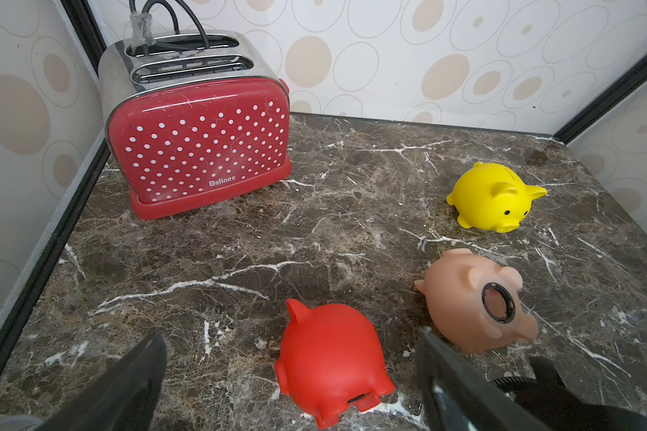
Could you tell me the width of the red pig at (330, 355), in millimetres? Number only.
115
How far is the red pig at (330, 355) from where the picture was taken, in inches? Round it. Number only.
10
